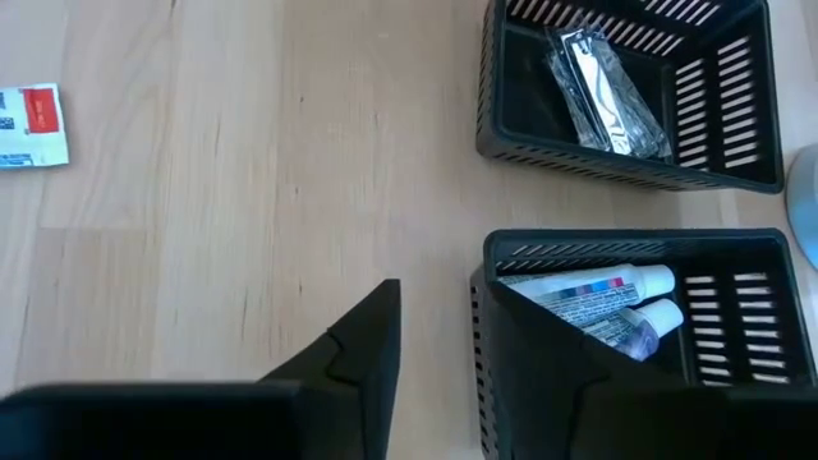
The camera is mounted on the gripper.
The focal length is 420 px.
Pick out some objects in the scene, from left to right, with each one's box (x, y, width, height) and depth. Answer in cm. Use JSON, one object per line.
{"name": "white red packet", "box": [0, 83, 69, 86], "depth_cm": 17.3}
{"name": "black plastic basket", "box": [470, 229, 347, 228], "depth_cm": 21.0}
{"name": "black plastic basket", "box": [477, 0, 306, 194], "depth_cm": 24.4}
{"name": "white tube", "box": [500, 264, 175, 63], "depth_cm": 20.3}
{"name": "silver plastic packet", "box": [548, 28, 124, 130], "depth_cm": 22.7}
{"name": "white tube", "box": [583, 299, 101, 63], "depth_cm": 20.3}
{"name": "light blue round object", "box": [786, 144, 32, 126], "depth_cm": 26.2}

